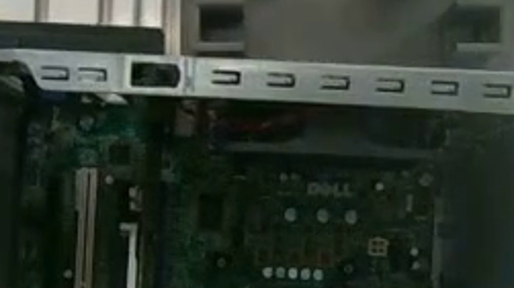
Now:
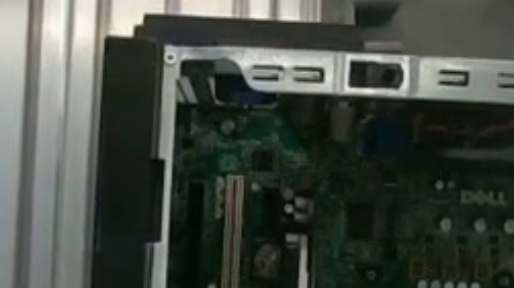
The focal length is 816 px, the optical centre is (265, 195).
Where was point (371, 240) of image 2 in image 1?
[221, 229]
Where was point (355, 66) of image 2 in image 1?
[136, 66]
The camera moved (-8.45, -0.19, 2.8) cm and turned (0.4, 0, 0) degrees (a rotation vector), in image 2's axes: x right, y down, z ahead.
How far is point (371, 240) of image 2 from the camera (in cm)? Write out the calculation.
In image 1: (221, 229)
Lens distortion: small
Corrected for the turn = (221, 229) rotated by (-0.4, 0, 0) degrees = (221, 235)
Disparity in x = 221 - 371 = -150 px
Pixels from centre = 221 - 265 = -44 px
Depth = (focal length · move right - pixels from centre · move ahead) / disparity = (816 · (-8.45) - (-44) · 2.8) / (-150) = (-6895.2 - (-123.2)) / (-150) = -6772 / (-150) = 45.1 cm
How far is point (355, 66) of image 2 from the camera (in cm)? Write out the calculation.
In image 1: (136, 66)
Lens distortion: small
Corrected for the turn = (136, 66) rotated by (-0.4, 0, 0) degrees = (136, 72)
Disparity in x = 136 - 355 = -219 px
Pixels from centre = 136 - 265 = -129 px
Depth = (focal length · move right - pixels from centre · move ahead) / disparity = (816 · (-8.45) - (-129) · 2.8) / (-219) = (-6895.2 - (-361.2)) / (-219) = -6534 / (-219) = 29.8 cm
